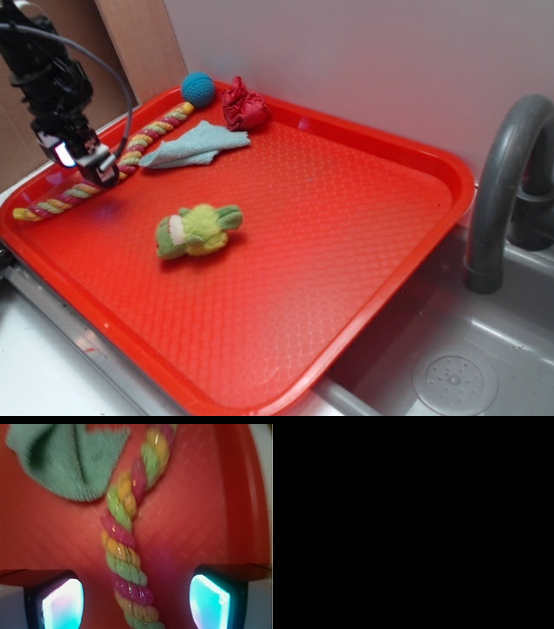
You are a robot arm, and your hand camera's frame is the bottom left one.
Distance between pixel x=73, y=528 and pixel x=34, y=514 please
(Unit: m) A rough figure will do. Answer in JSON.
=> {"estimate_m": 0.03}
Distance between pixel x=22, y=551 and pixel x=12, y=512 please
(Unit: m) A rough figure will do. Answer in JSON.
=> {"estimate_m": 0.03}
Distance between pixel x=31, y=506 and pixel x=34, y=545 please
(Unit: m) A rough figure will do. Answer in JSON.
=> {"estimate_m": 0.03}
Let me know the depth of pixel x=12, y=512. (Unit: m) A rough figure will do. Answer in JSON.
=> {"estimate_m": 0.10}
How far does pixel x=34, y=545 lie from the point of view of this shot in m? A rough figure will do. Answer in JSON.
=> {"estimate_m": 0.10}
What distance separates pixel x=31, y=506 from the camera in m? A rough figure will do. Answer in JSON.
=> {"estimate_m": 0.10}
